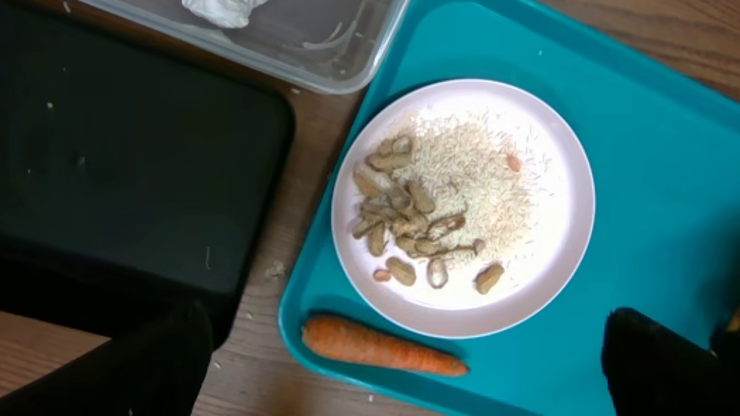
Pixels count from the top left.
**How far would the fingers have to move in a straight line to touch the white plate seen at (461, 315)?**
26.4 cm.

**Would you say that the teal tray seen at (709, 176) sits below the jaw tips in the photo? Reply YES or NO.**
NO.

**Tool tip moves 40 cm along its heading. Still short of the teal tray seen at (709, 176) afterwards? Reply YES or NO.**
NO.

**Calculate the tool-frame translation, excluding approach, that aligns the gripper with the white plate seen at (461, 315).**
4.0 cm to the right, 18.1 cm down.

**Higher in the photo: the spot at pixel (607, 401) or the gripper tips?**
The gripper tips.

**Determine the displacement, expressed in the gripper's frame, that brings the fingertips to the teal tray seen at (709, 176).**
23.6 cm to the right, 9.4 cm down, 24.5 cm forward.

